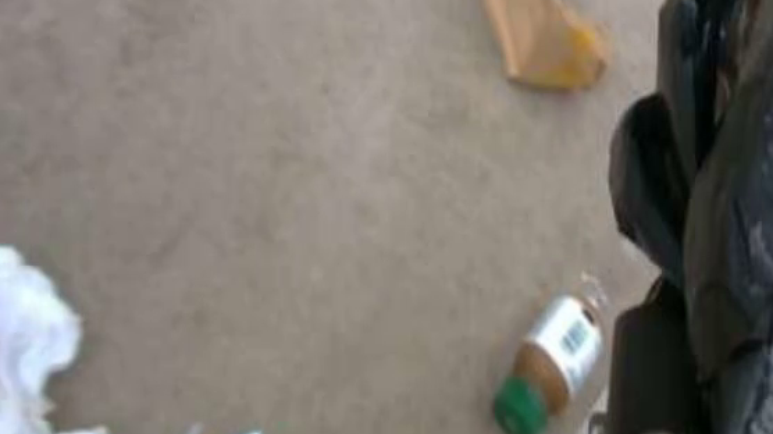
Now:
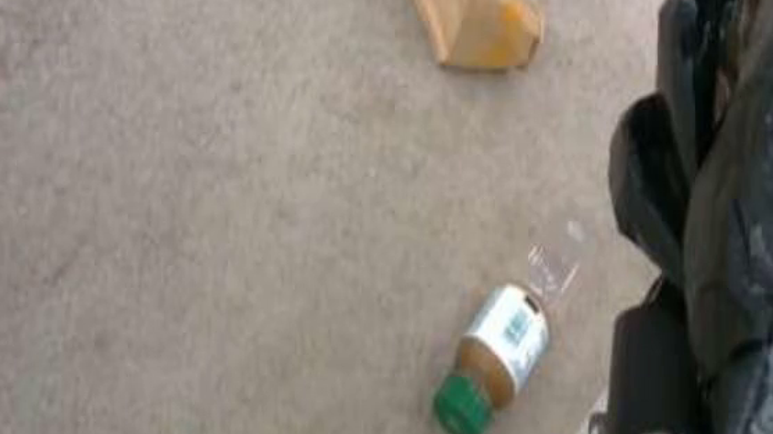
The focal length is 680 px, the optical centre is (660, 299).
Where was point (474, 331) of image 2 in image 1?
[534, 338]
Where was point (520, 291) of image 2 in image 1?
[578, 303]
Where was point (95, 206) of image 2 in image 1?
[199, 191]
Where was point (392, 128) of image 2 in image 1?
[464, 138]
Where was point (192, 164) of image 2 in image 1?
[284, 158]
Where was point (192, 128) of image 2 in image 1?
[286, 125]
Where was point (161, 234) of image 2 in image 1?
[255, 221]
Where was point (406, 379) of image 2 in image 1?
[468, 377]
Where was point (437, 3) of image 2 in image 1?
[511, 22]
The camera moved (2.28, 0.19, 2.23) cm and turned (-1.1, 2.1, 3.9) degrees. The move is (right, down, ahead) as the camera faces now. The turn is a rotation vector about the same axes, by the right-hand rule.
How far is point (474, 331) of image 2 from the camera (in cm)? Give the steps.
In image 1: (534, 338)
Lens distortion: small, but non-square pixels can throw off triangulation
Estimated depth ≈ 50.8 cm
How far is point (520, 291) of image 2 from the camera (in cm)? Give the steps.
In image 1: (578, 303)
Lens distortion: small
Corrected for the turn = (578, 303) rotated by (1.1, -2.1, -3.9) degrees = (553, 296)
Parallax in x = 553 − 520 = 33 px
Pixels from centre = 553 − 660 = -107 px
Depth = (focal length × move right − pixels from centre × move ahead) ÷ parallax = (680 × 2.28 − (-107) × 2.23) ÷ 33 = (1550.4 − (-238.61)) ÷ 33 = 1789.01 ÷ 33 = 54.2 cm
